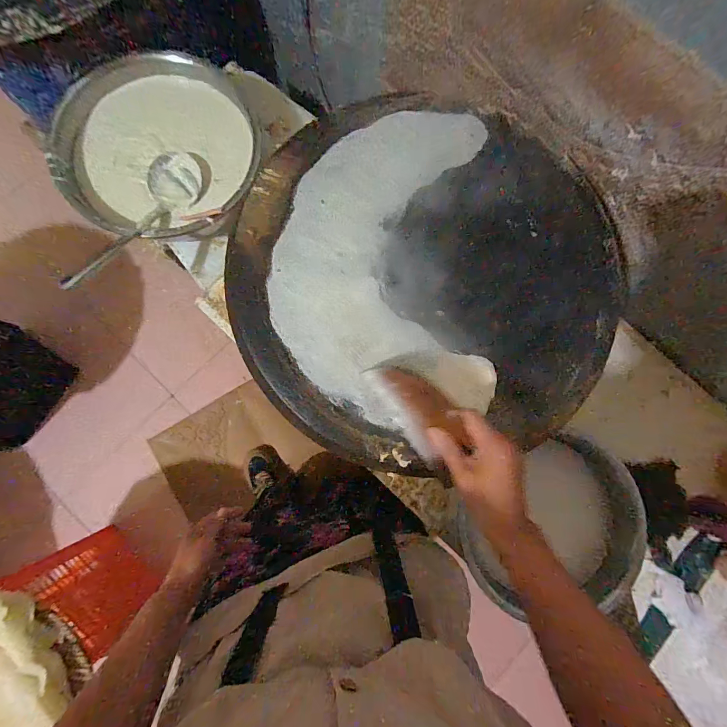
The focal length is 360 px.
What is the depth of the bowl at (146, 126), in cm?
76.2
